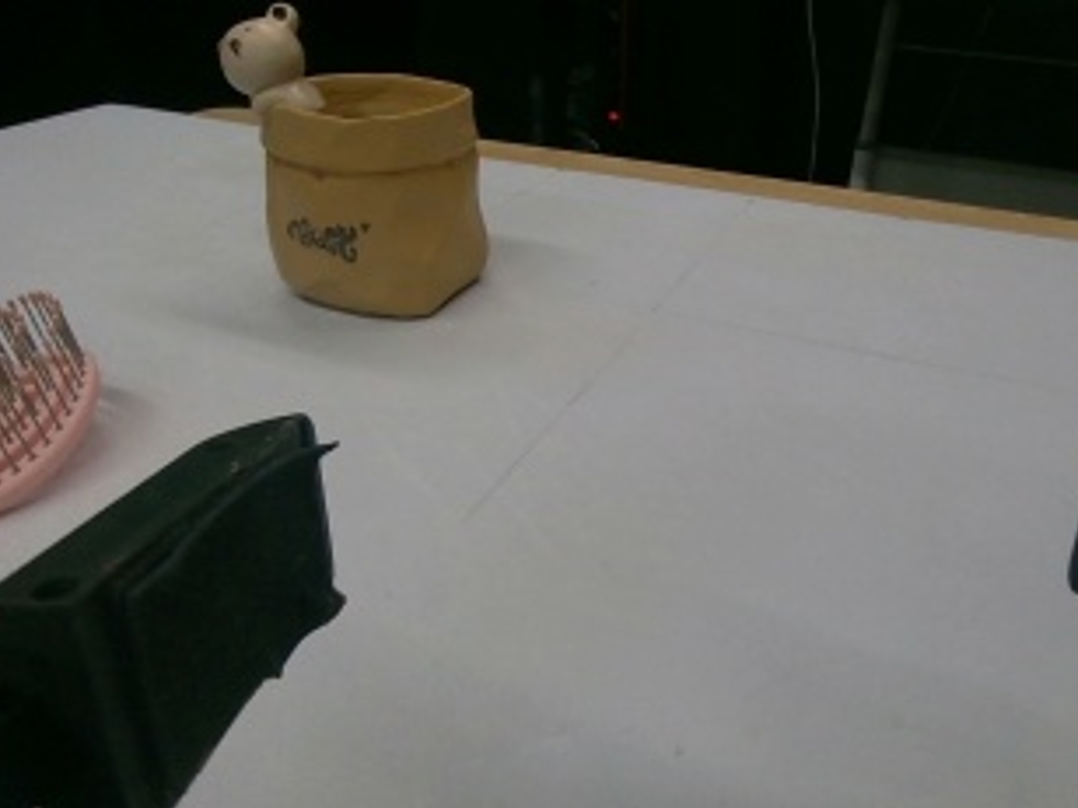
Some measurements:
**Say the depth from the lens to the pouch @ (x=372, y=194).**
0.268 metres

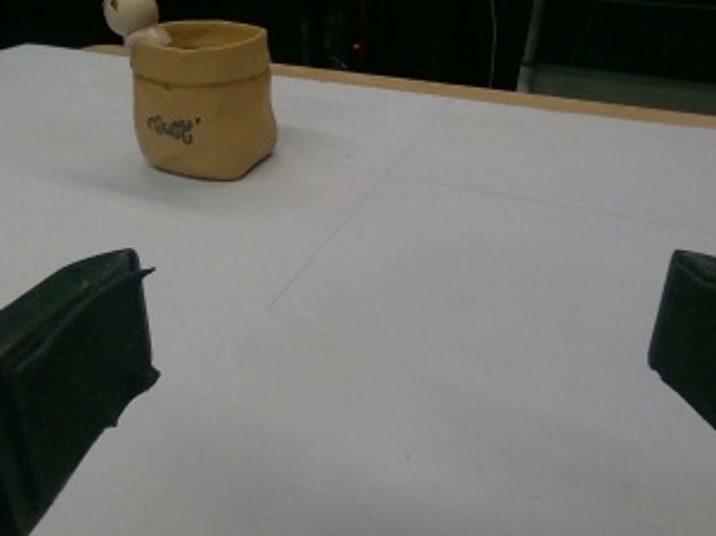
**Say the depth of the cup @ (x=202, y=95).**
0.276 metres

